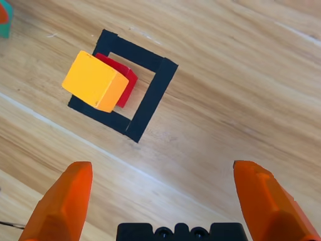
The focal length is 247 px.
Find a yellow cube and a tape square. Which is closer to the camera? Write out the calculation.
Yellow cube: at (95, 82), depth ≈ 22.1 cm
Tape square: at (152, 101), depth ≈ 29.1 cm
Comparison: 22.1 < 29.1
Closer: yellow cube
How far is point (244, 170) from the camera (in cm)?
13.3
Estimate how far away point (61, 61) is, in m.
0.306
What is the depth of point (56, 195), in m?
0.101
